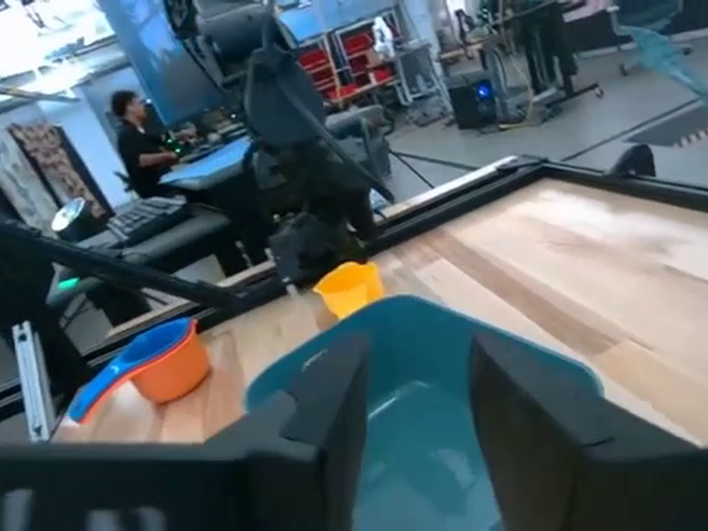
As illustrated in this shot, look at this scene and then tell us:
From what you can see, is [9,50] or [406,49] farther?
[406,49]

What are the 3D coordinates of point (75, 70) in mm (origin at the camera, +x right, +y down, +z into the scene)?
(-2458, -1731, 4339)

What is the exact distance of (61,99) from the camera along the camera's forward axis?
423.3 cm

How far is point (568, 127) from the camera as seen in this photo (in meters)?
3.94

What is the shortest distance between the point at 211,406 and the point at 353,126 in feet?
2.52

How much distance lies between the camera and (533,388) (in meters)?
0.08

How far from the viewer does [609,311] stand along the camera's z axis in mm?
392

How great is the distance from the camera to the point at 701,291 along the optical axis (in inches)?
14.64

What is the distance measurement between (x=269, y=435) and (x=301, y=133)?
0.42 meters

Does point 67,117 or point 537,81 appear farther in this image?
point 537,81

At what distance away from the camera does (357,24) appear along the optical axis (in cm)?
484.1

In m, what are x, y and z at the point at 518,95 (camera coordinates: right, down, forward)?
(1.662, -1.717, 4.762)

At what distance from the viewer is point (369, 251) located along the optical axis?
697 millimetres

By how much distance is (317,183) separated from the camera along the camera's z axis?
20.86 inches

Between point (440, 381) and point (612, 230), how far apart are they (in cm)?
29.0

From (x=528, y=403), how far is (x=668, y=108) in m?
4.32

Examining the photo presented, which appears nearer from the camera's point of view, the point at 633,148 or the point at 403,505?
the point at 403,505
